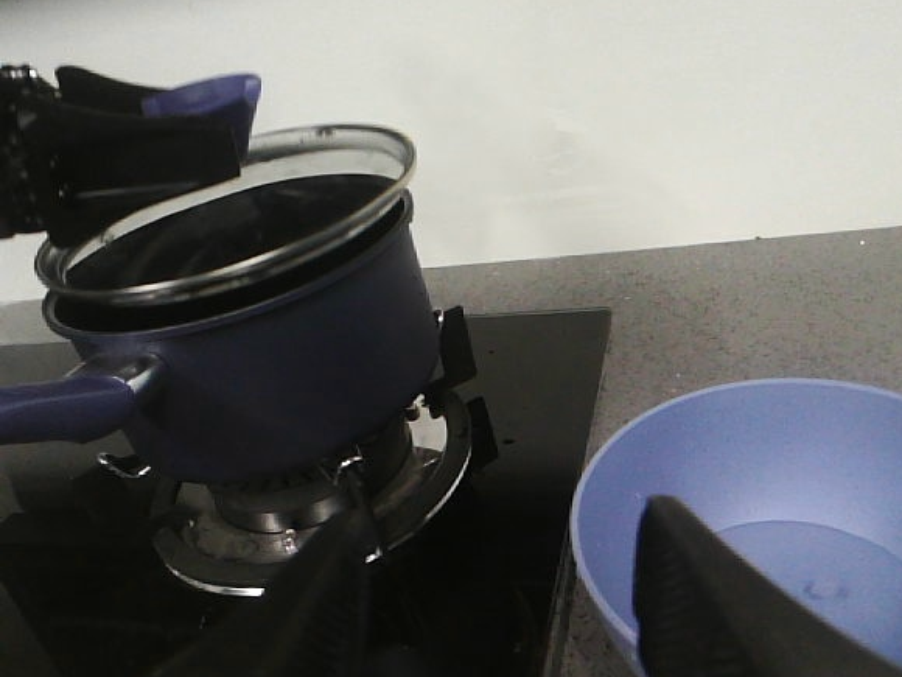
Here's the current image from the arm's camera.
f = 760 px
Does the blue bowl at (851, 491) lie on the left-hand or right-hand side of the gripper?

The answer is right.

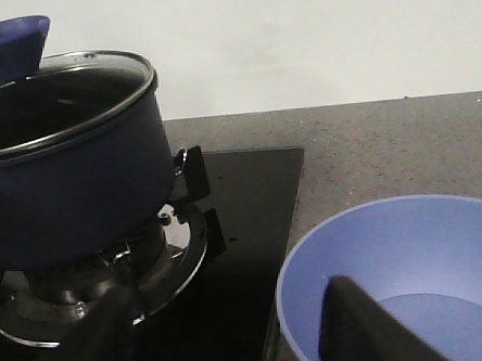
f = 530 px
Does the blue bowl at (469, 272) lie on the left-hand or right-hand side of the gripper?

The answer is right.

